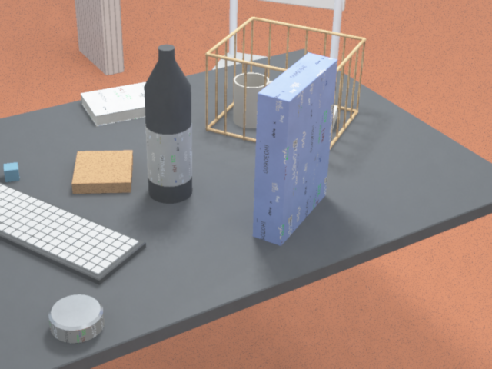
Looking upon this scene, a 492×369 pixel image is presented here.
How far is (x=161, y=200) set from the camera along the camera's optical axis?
1642mm

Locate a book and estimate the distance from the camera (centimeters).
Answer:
(114, 104), 194.1 centimeters

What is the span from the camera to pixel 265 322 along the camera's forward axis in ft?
8.323

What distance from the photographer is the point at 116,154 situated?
1749mm

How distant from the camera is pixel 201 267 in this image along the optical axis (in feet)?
4.842

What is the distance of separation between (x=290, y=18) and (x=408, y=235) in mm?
3263

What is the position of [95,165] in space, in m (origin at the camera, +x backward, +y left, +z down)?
(-1.711, 0.308, -0.039)

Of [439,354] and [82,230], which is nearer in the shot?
[82,230]

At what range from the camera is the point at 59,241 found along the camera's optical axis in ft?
4.924

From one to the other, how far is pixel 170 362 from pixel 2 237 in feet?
3.230

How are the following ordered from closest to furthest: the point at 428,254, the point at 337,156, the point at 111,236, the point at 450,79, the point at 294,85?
the point at 294,85
the point at 111,236
the point at 337,156
the point at 428,254
the point at 450,79

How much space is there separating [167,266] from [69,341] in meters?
0.245

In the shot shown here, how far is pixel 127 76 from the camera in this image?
3.987 m

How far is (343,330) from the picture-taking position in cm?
251.3

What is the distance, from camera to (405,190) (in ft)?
5.599

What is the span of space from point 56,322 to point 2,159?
590 mm

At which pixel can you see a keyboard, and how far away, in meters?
(64,236), 1.515 meters

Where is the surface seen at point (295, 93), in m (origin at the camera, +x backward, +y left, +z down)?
(-1.401, -0.083, -0.153)
